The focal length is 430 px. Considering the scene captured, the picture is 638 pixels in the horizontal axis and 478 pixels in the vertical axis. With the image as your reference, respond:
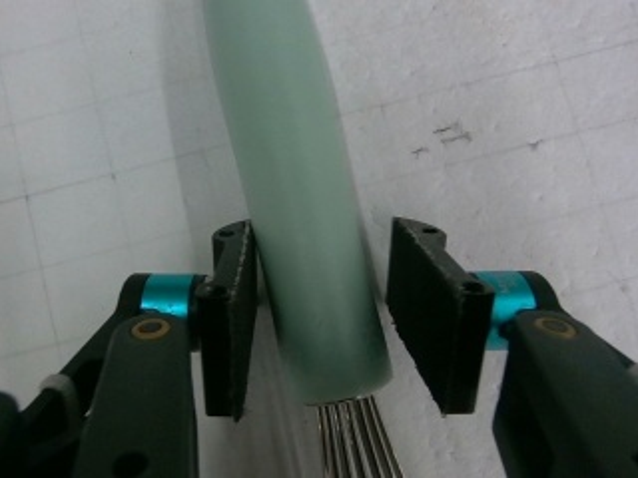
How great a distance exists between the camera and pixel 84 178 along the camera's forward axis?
0.108 metres

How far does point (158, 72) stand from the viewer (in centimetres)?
11.1

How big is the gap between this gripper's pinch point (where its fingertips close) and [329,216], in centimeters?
2.6

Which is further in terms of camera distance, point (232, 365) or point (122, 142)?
point (122, 142)

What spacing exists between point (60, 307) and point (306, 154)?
74 millimetres

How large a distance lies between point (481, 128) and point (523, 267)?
37 millimetres

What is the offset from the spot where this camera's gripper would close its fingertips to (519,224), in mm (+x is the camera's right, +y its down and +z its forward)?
(52, -10, 3)

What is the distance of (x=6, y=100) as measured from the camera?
10.8cm

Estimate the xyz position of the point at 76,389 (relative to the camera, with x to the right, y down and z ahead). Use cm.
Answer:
(-3.5, 2.2, 5.9)

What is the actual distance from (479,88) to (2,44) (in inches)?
5.04

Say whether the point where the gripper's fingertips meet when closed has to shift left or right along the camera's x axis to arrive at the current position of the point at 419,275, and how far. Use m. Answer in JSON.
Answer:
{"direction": "right", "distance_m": 0.020}

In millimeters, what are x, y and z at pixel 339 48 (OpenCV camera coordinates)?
(5, -50, 115)

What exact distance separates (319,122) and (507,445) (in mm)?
71

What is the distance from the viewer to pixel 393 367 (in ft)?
0.361

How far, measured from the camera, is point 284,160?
96mm

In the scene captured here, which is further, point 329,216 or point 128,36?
point 128,36

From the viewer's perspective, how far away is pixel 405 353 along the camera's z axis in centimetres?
11.0

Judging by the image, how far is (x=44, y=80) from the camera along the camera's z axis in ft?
0.358

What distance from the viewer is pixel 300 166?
0.093 metres

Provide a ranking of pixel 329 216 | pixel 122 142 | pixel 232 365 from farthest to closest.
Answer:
pixel 122 142 → pixel 329 216 → pixel 232 365

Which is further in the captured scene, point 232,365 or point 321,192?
point 321,192

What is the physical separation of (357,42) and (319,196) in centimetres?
5.2

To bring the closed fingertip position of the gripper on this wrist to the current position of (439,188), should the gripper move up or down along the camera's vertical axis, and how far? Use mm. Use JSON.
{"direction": "up", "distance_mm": 19}

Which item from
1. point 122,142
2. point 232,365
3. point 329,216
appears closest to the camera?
point 232,365

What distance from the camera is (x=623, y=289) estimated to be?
0.116 m

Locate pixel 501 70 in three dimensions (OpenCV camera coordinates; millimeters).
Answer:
(48, -44, 118)

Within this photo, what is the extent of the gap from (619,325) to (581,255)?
1.9cm
